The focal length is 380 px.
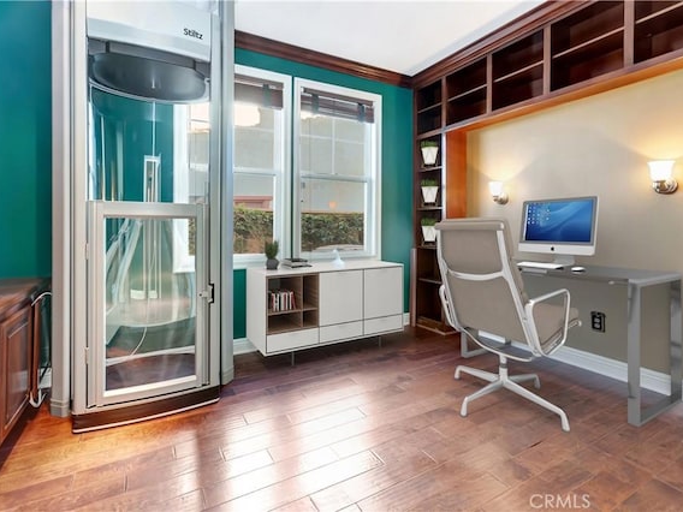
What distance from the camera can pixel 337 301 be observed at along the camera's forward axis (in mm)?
3211

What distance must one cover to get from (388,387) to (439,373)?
1.59 ft

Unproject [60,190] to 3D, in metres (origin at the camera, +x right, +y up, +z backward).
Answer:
(-1.50, 0.35, -2.02)

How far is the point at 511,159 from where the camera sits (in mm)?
3501

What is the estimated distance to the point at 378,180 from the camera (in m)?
4.01

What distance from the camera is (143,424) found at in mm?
2127

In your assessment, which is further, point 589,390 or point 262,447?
point 589,390

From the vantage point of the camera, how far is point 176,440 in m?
1.97

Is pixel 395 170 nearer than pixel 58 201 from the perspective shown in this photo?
No

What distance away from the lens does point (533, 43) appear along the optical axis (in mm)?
3202

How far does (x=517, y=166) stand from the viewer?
136 inches

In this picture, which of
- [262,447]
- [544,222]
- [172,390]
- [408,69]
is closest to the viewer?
[262,447]

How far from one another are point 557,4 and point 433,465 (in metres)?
3.14

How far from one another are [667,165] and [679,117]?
350 mm

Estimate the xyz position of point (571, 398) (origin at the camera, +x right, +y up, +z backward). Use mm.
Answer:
(1487, -920, -2461)

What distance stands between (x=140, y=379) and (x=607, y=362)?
323cm

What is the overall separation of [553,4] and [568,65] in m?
0.49

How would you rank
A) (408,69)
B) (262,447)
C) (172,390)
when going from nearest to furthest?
(262,447), (172,390), (408,69)

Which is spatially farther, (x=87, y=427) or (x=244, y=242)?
(x=244, y=242)

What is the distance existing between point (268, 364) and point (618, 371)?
2.61m

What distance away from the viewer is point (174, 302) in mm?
2341

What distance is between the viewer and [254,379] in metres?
2.77

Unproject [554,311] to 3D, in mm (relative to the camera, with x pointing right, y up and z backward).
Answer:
(1238, -324, -2210)
